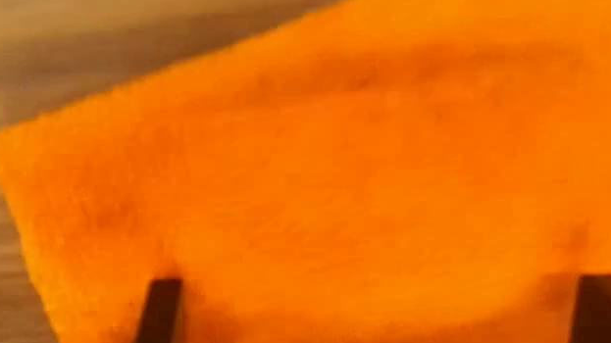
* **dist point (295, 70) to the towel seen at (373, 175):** 3.0 cm
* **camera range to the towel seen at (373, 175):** 16.4 cm
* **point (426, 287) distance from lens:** 17.2 cm
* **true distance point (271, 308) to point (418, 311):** 3.5 cm
